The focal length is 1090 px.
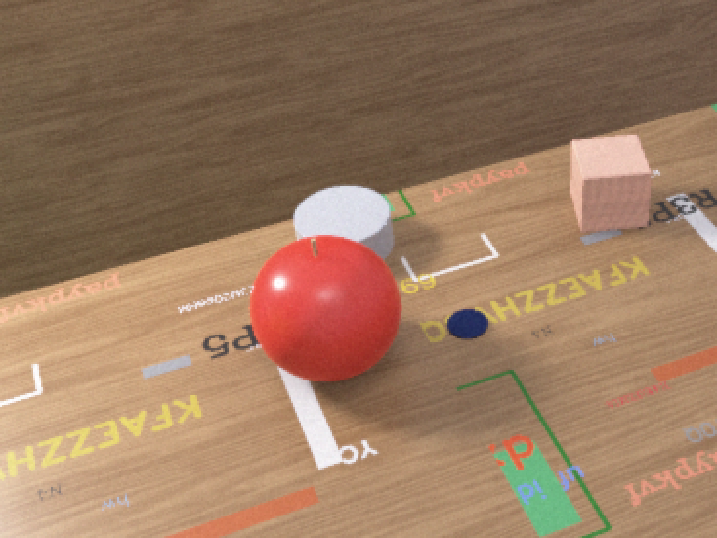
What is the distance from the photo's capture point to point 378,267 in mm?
552

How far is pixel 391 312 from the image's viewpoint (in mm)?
550

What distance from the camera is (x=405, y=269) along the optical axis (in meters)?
0.641

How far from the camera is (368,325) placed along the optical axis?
1.766 ft

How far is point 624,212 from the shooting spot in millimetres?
637

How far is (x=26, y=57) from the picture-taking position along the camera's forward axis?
83.4 cm

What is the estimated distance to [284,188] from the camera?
0.967m

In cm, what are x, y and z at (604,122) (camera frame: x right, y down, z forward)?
(23.5, -14.1, 103.1)

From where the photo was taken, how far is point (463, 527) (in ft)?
1.625

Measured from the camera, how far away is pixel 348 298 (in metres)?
0.534

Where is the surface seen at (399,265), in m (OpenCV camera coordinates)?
(0.024, -0.002, 0.644)

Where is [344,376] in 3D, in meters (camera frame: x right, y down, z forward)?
(-0.007, 0.054, 0.555)
